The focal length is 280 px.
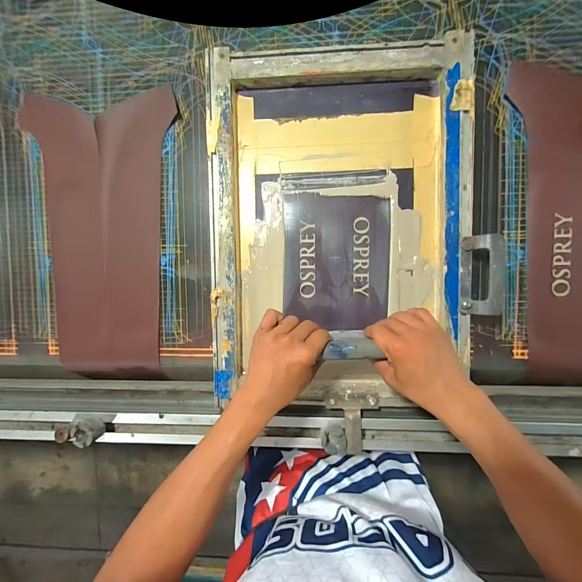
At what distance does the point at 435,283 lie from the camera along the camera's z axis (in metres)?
0.44

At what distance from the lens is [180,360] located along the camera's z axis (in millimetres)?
489

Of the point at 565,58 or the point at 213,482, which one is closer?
the point at 213,482

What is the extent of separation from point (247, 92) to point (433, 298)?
17.58 inches

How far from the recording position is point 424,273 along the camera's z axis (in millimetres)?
447

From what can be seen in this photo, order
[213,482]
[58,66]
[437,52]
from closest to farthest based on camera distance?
[213,482]
[437,52]
[58,66]

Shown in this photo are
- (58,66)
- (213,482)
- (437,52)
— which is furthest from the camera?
(58,66)

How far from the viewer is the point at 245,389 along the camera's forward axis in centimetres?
32.9

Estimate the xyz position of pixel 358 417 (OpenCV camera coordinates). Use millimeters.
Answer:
(104, 195, 431)

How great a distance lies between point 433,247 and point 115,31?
65.4 cm

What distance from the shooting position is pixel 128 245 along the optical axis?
0.50 meters

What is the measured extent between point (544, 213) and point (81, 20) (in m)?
0.84

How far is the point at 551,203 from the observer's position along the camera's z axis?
437 millimetres

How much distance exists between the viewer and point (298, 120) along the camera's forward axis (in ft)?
1.50

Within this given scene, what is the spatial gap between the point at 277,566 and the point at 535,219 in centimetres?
57.4

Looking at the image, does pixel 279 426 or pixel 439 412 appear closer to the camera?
pixel 439 412

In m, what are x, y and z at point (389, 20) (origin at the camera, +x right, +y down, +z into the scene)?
(0.155, -0.427, 0.443)

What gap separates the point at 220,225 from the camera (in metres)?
0.45

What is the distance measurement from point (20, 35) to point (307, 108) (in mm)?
536

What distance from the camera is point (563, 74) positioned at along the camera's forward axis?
41.9cm

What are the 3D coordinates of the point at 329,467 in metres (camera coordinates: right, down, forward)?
(0.062, 0.285, 0.452)

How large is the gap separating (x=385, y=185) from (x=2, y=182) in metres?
0.68
